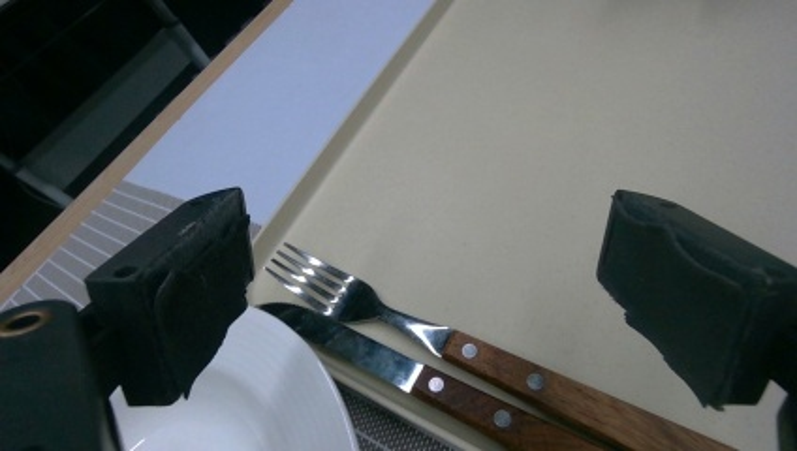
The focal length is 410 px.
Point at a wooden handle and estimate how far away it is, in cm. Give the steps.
Position in the image: (615, 421)
Endpoints: (575, 425), (592, 387)
Apparent size = √((592 - 575)² + (425 - 387)²) = 42 px
Physical size ≈ 1.4 cm
Depth = focal length · physical size / apparent size = 410 · 1.4 / 42 = 13.7 cm
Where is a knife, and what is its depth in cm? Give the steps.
Position in the image: (504, 423)
Endpoints: (420, 398), (434, 369)
Apparent size = √((434 - 420)² + (398 - 369)²) = 32 px
Physical size ≈ 1.2 cm
Depth = focal length · physical size / apparent size = 410 · 1.2 / 32 = 15.4 cm
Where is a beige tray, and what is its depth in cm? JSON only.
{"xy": [557, 102], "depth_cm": 23.8}
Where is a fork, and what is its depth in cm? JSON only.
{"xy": [335, 294], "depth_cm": 20.9}
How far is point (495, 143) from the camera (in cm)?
23.5
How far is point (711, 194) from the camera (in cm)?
17.6
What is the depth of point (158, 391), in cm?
6.7
